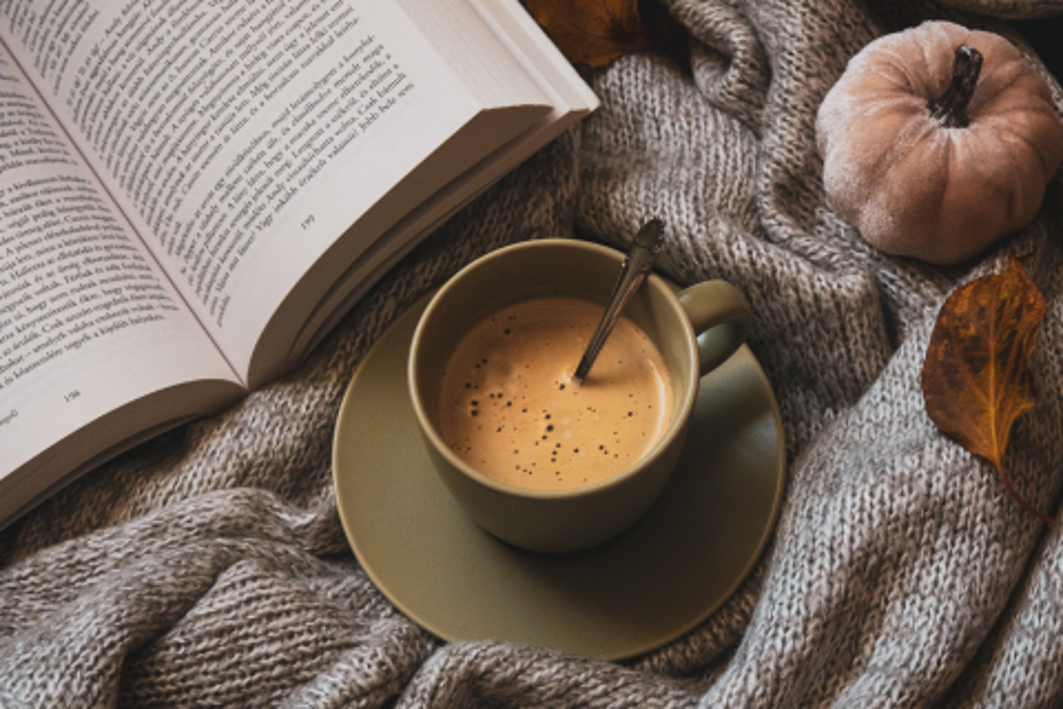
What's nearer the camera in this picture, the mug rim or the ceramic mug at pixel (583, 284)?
the mug rim
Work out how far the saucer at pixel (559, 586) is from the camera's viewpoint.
17.4 inches
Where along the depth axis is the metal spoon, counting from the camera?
17.1 inches
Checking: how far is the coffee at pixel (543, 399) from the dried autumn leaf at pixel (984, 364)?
5.5 inches
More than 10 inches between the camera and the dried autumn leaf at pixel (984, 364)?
yes
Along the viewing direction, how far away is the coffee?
17.6 inches
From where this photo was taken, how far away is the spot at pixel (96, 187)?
19.5 inches
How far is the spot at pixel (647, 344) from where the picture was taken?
17.8 inches
